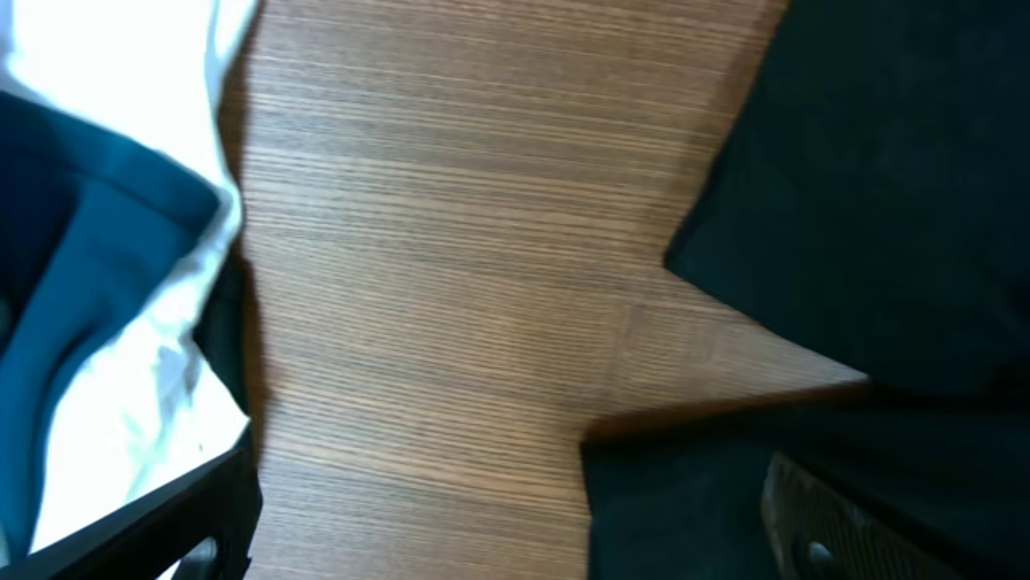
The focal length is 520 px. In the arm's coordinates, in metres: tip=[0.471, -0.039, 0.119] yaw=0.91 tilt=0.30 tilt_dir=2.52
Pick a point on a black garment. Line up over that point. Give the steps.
Black garment: pixel (853, 236)
Where the gripper would land: (518, 325)
Gap right in the picture ≈ 0.136 m
Gap up in the picture ≈ 0.040 m
Picture right, in the arm's axes = (cos(yaw), sin(yaw)) = (cos(0.91), sin(0.91)) = (0.614, 0.790)
Picture up, in the arm's axes = (-sin(yaw), cos(yaw)) = (-0.790, 0.614)
Move = gap right × picture right + gap up × picture up = 0.136 × (0.614, 0.790) + 0.040 × (-0.790, 0.614) = (0.052, 0.132) m
Target = tip + move = (0.471, -0.039) + (0.052, 0.132) = (0.523, 0.093) m
Length of the move = √(0.052² + 0.132²) = 0.142 m
Already lined up (within 0.02 m)? 0.142 ≥ 0.02, so no
